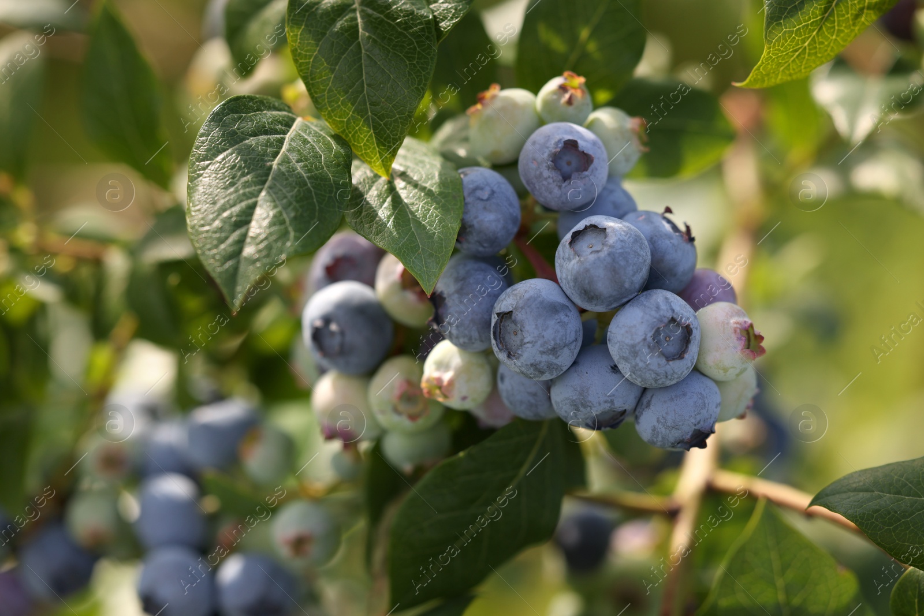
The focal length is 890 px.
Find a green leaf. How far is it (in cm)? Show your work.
Pixel: (263, 189)
Endpoints: (226, 297), (290, 110)
Apparent size = √((290 − 226)² + (297 − 110)²) = 198 px
True size ≈ 3.2 cm
Depth = focal length × true size ÷ apparent size = 890 × 3.2 ÷ 198 = 14.4 cm
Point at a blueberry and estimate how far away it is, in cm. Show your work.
Pixel: (536, 329)
Endpoints: (525, 281), (547, 379)
Apparent size = √((547 − 525)² + (379 − 281)²) = 100 px
True size ≈ 1.7 cm
Depth = focal length × true size ÷ apparent size = 890 × 1.7 ÷ 100 = 15.1 cm
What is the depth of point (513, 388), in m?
0.162
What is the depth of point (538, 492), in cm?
18.7
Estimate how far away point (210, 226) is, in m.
0.139
